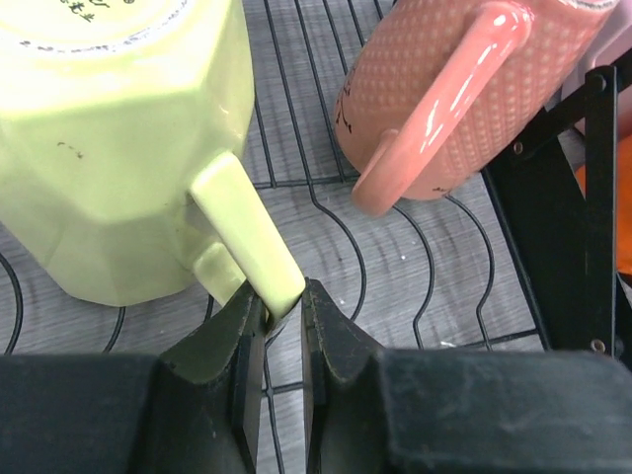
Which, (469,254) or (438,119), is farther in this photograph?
(469,254)

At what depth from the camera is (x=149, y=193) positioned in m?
0.095

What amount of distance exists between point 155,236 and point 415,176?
86 millimetres

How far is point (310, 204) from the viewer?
0.751 ft

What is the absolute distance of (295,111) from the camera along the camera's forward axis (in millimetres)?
244

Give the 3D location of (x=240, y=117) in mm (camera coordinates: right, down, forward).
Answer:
(-19, -30, 105)

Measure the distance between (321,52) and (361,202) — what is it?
0.148 metres

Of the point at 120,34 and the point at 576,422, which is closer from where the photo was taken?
the point at 576,422

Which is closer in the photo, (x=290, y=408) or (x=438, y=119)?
(x=438, y=119)

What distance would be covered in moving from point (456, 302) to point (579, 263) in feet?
0.204

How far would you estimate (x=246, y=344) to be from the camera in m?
0.096

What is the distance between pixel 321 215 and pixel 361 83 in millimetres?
72

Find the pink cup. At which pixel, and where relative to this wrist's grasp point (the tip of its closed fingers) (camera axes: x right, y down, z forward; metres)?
(433,89), offset (0.050, -0.066, -0.010)

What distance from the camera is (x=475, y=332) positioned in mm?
231

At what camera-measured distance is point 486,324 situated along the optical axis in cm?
23.5

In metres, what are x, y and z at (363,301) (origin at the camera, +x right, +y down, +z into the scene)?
(0.024, 0.033, 0.219)

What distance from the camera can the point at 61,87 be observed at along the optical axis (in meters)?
0.074

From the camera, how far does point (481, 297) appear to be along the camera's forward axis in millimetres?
241
